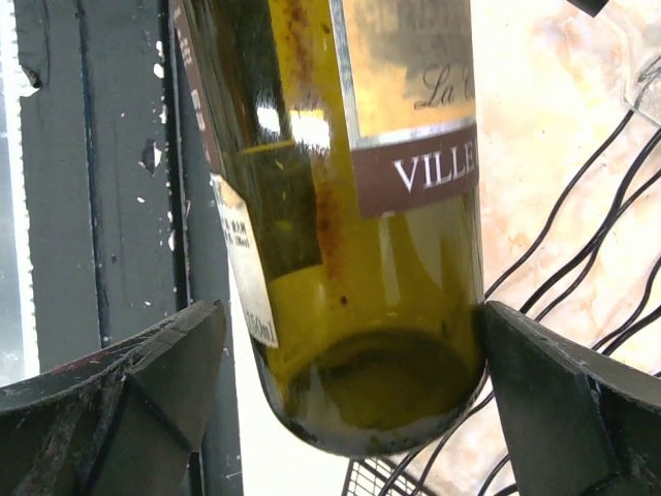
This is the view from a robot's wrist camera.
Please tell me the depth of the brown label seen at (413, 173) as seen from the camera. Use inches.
The depth is 4 in.

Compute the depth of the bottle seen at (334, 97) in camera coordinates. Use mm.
It's about 90 mm away.

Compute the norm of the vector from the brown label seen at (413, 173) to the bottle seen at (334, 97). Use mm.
Looks like 23 mm.

